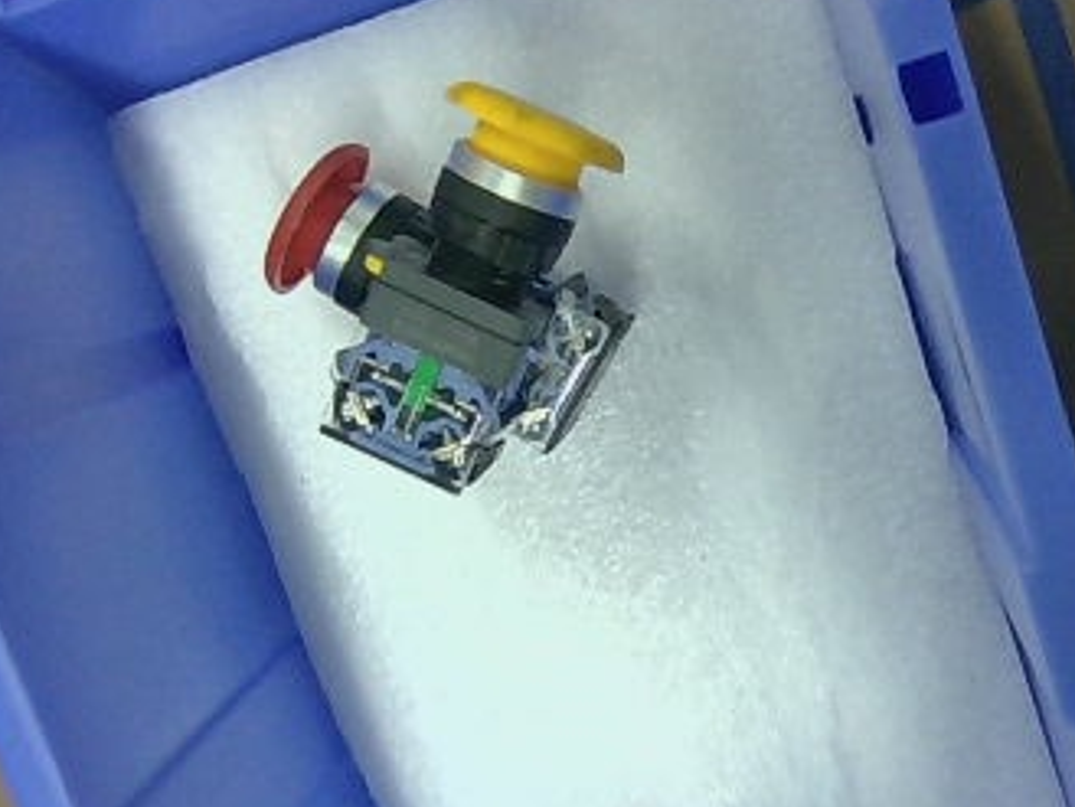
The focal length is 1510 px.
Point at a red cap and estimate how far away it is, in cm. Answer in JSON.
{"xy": [312, 214], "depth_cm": 33.0}
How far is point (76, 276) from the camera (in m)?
0.333
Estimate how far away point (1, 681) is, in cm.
27.4
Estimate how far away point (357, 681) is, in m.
0.385
